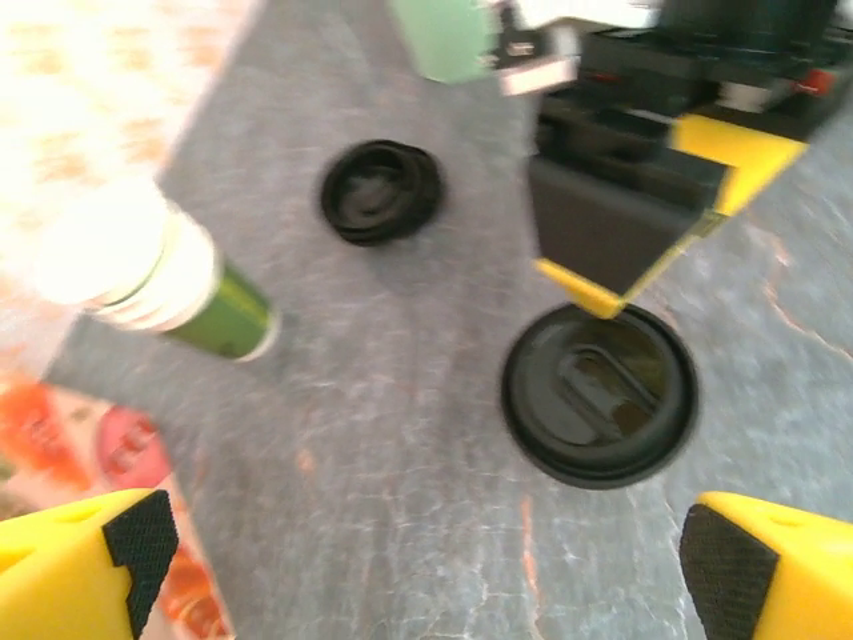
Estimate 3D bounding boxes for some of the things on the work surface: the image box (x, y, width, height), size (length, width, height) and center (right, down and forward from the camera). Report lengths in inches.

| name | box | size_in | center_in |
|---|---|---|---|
| black plastic lid | [320, 140, 124, 107] | [3.6, 3.2, 2.2] | [-1.4, -3.7, 17.2] |

